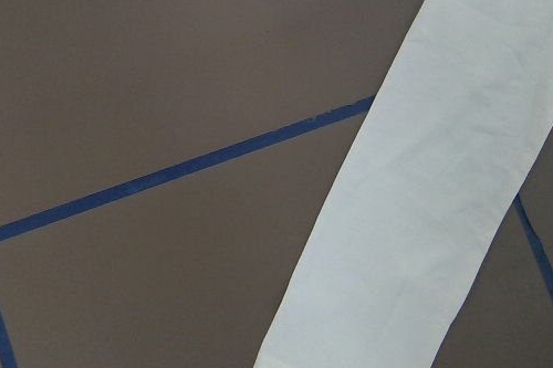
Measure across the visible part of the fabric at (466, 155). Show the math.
True size ≈ 13.1 cm
Opposite edges: (371, 108), (521, 183)
Apparent size = sqrt((521 - 371)^2 + (183 - 108)^2) = 168 px
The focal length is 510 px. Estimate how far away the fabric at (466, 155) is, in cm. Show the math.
Depth = focal length * true size / apparent size = 510 * 13.1 / 168 = 39.8 cm
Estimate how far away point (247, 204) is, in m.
0.378
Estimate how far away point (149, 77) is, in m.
0.380
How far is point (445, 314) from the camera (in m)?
0.380
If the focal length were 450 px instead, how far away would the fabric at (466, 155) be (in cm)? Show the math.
Depth = focal length * true size / apparent size = 450 * 13.1 / 168 = 35.1 cm
